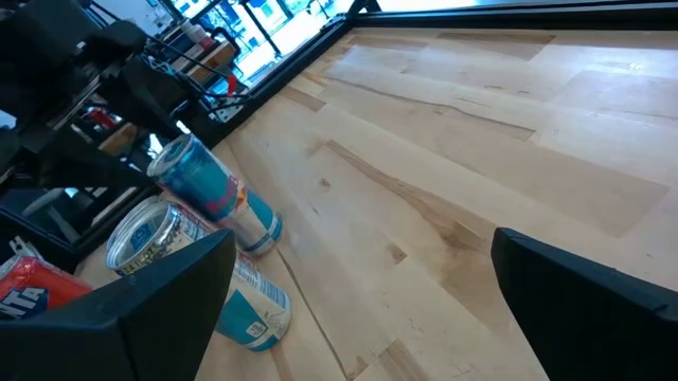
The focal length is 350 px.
From the end effector fingertips to the red can it is 0.434 m.
